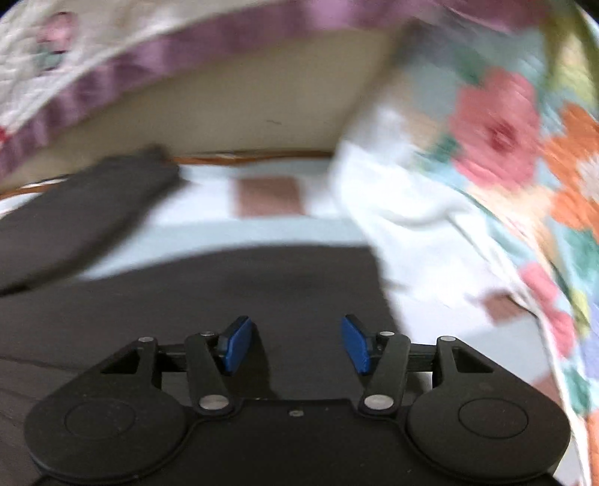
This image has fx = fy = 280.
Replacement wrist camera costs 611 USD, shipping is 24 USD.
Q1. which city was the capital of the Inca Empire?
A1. Cusco

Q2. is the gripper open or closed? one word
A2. Open

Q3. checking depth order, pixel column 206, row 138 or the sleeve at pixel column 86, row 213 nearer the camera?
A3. The sleeve at pixel column 86, row 213

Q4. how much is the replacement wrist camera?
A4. 611 USD

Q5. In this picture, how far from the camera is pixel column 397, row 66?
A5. About 225 mm

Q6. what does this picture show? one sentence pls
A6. A black gripper with blue fingertips is in front of a dark grey garment, with patterned fabrics around it.

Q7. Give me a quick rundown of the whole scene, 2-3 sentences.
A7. A dark grey piece of clothing lies spread out on a pale surface with blue, white and brown blocks. Brightly flowered fabric hangs down on the right, and a quilted cloth with a purple ruffled edge crosses the top. A black gripper with blue tips is at the bottom of the view.

